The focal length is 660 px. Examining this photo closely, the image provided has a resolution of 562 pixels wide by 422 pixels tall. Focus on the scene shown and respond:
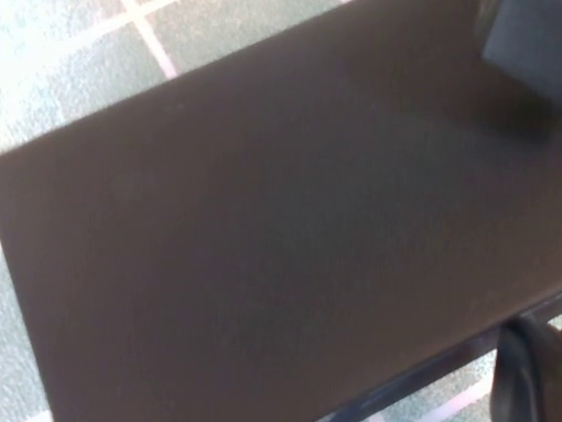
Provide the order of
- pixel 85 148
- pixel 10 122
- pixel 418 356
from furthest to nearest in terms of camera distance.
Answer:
pixel 10 122 > pixel 85 148 > pixel 418 356

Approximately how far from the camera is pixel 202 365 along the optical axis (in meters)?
0.105

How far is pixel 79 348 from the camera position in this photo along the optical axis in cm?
10.8

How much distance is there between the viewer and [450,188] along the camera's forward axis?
0.381ft

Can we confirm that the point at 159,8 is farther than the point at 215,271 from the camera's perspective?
Yes

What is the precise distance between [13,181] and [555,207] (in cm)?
9.7

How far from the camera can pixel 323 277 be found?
11.0 cm

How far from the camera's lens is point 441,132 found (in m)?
0.120

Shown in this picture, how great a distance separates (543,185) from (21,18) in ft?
0.482

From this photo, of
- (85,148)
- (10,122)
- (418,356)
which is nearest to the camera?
(418,356)

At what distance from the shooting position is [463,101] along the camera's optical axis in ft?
0.403

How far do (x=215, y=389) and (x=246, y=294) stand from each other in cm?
1.6

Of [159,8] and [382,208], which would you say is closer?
[382,208]

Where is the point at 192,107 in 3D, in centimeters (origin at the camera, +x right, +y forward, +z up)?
(-1.6, 12.4, 1.9)

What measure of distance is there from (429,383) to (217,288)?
0.056 meters

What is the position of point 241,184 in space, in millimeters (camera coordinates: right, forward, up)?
(-7, 118, 5)

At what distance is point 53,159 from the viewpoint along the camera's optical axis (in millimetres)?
126

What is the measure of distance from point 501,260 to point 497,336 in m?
0.014

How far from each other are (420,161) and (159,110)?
0.049 m

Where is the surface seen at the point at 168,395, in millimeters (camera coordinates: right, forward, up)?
(-18, 103, -29)

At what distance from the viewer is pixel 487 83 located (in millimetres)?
125

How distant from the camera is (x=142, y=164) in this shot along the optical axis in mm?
121
